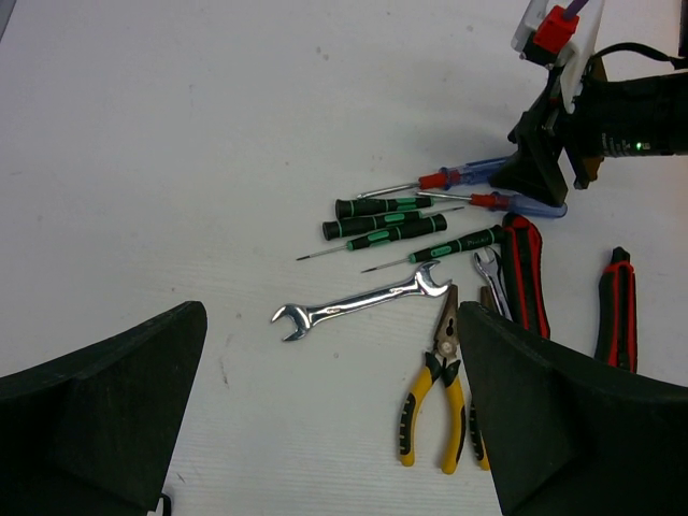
how much left or right till im lined up with the wrench @ (360, 302)
Use a full sentence. The left-right offset of the wrench @ (360, 302) with respect to the end effector is 0.7 inches right.
Advance the TCP 9 inches along its approach direction: would it remain short of the wrench @ (360, 302)? no
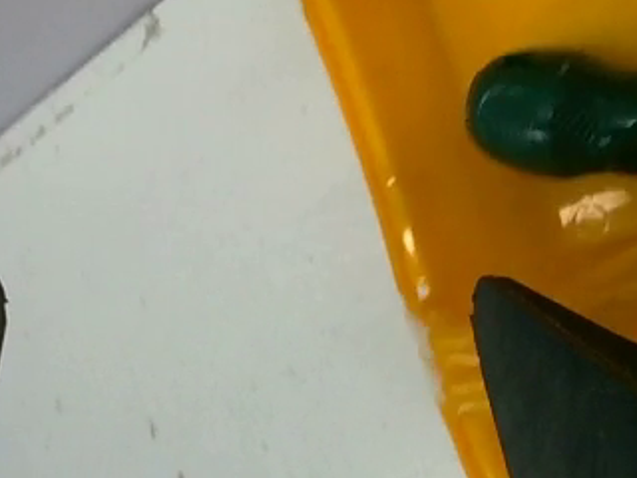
how much left or right till im lined up with the containers @ (395, 150)
Use a full sentence. The left-right offset of the containers @ (395, 150) with respect to the end effector is 1.8 inches right.
Advance the TCP 4 inches along its approach direction: would it remain short of the containers @ (395, 150)? no
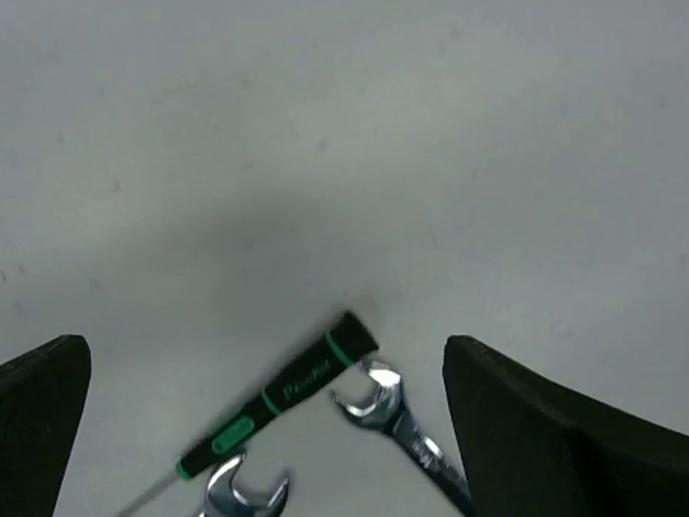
Advance the TCP 2.8 inches along its approach direction: would it remain short of the screwdriver @ (280, 396)? no
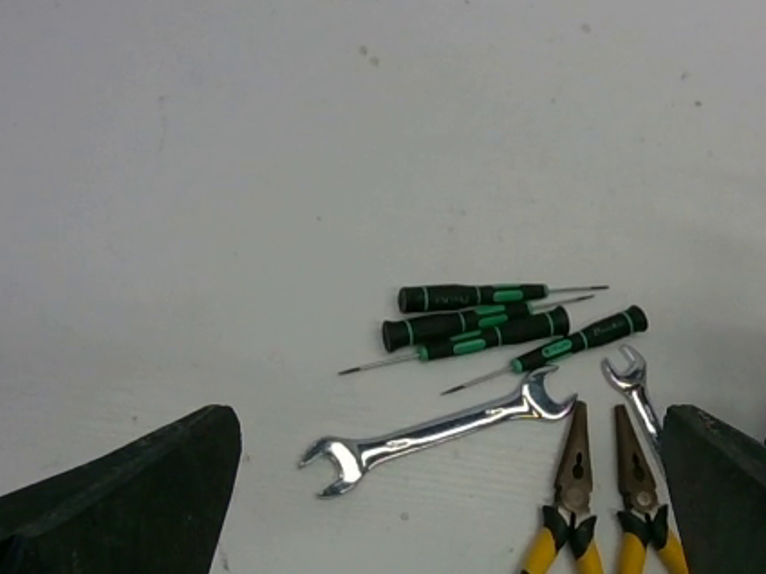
Advance the TCP 6.5 inches along its approach direction: would it remain short of the pliers @ (589, 540)? no
